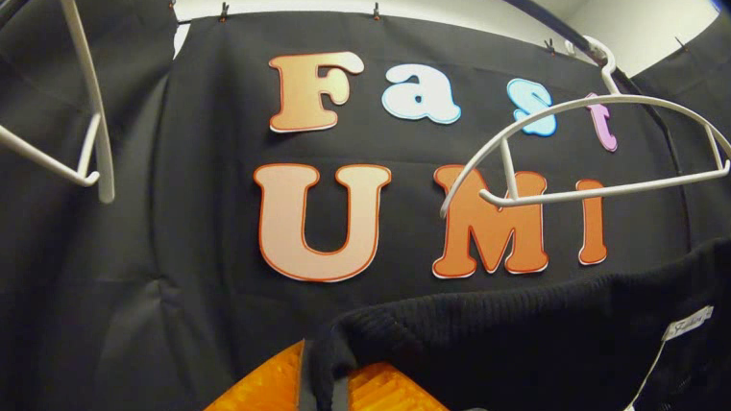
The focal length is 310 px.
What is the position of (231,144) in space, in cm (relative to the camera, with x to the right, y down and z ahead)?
(-37.0, -19.4, 78.4)

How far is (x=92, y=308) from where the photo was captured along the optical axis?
424 mm

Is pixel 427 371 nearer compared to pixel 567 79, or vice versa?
pixel 427 371

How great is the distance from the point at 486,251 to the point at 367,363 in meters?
0.690

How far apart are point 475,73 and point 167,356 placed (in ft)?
4.212

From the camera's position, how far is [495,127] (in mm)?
832

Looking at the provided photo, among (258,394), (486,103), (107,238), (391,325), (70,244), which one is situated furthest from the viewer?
(486,103)

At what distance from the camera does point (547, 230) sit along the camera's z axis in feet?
2.411

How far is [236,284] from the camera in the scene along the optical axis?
28.87 inches

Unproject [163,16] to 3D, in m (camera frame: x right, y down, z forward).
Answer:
(-0.622, -0.699, 0.647)

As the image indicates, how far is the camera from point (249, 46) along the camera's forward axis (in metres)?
0.827

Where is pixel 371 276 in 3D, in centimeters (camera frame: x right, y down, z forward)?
(1.7, 19.8, 74.3)

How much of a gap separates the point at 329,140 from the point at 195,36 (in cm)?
69.0

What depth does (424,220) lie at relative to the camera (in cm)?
76.8

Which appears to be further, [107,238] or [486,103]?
[486,103]

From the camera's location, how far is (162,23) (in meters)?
0.654

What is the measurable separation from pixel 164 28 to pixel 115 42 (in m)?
0.319

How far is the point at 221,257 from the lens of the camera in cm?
74.2

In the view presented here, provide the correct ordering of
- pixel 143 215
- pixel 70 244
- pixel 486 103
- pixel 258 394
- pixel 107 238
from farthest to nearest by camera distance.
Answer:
pixel 486 103, pixel 143 215, pixel 107 238, pixel 70 244, pixel 258 394

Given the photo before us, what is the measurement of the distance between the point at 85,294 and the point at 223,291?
375 mm

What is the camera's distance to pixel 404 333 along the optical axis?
0.440ft

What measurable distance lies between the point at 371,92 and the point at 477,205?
465mm
